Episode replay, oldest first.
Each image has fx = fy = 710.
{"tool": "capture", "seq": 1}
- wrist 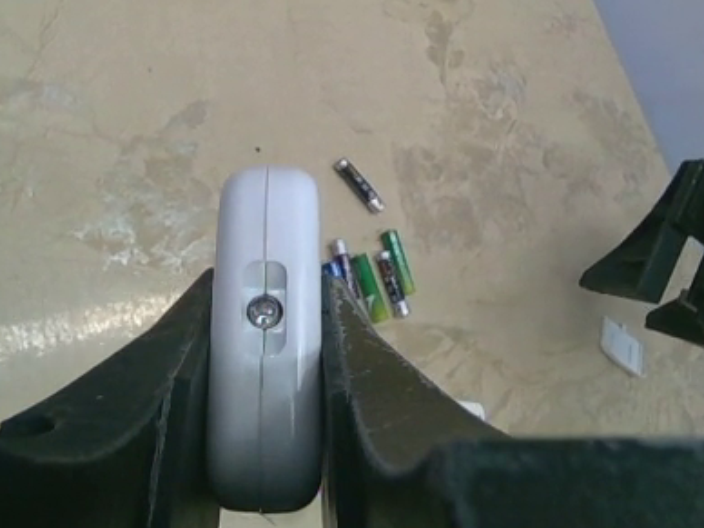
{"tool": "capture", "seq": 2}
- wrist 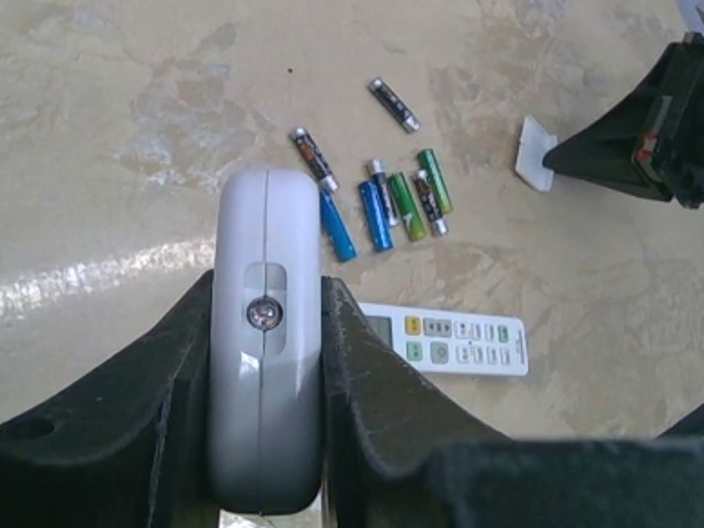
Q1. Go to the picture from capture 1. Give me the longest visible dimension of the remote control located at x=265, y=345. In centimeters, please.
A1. 5.2

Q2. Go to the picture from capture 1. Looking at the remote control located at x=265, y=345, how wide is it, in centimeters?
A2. 1.6

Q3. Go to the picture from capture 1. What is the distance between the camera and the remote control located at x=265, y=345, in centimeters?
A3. 10.2

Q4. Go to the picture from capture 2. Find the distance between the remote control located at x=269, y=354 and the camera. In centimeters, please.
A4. 10.1

